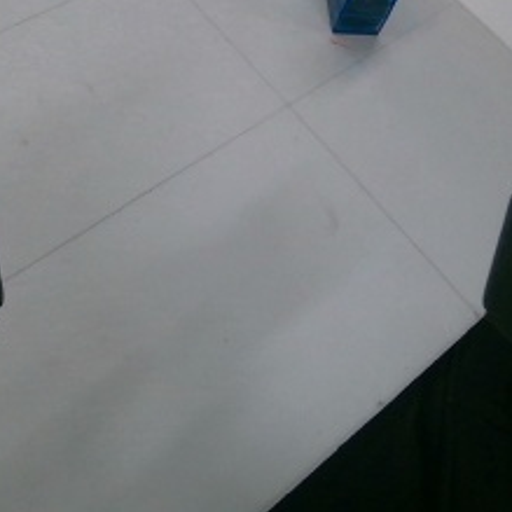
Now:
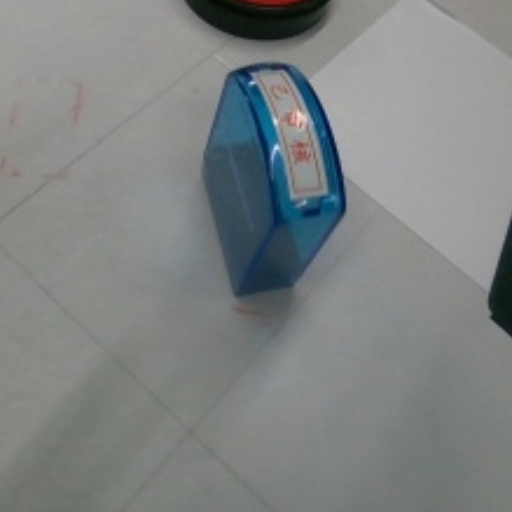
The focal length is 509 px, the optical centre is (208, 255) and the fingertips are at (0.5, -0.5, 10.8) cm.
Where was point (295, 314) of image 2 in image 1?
[377, 53]
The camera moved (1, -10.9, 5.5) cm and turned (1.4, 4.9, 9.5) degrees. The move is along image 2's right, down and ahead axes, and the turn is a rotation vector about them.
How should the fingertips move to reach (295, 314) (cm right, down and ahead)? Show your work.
Match in image 1: (377, 53)
Lens distortion: small
Without the rotation = (377, 53) rotated by (-1.4, -4.9, -9.5) degrees = (296, 51)
Parallax in y = 51 - 314 = -263 px
Pixels from centre = 51 - 255 = -204 px
Depth = (focal length · move down - pixels from centre · move ahead) / parallax = (509 · (-10.9) - (-204) · 5.5) / (-263) = (-5548.1 - (-1122)) / (-263) = -4426.1 / (-263) = 16.8 cm
Right of the camera = (x - centre x) · depth / focal length = (295 - 208) · 16.8 / 509 = 2.9 cm
Down from the camera = (y - centre y) · depth / focal length = (314 - 255) · 16.8 / 509 = 1.9 cm
From the fingertips = (right, down, depth) - fingertips = (2.9, 1.9, 16.8) - (0.5, -0.5, 10.8) = (2.4, 2.4, 6.0) cm
If I closed now, would that point be between the fingertips? no
